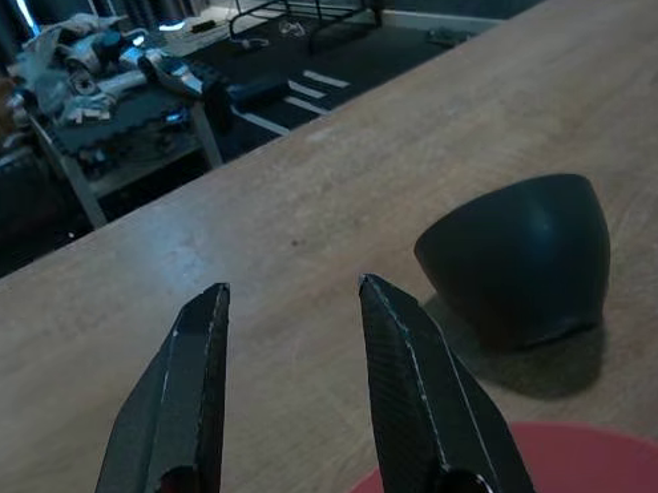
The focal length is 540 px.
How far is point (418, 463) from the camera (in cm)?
7.0
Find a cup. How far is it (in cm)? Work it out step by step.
Position in the image: (519, 257)
Edges: (494, 190), (547, 343)
Span in the image = sqrt((547 - 494)**2 + (343 - 190)**2) = 162 px
True span ~ 7.7 cm
Distance from the camera = focal length * true span / span in the image = 540 * 7.7 / 162 = 25.7 cm
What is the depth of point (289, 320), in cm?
34.8
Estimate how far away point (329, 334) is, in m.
0.33
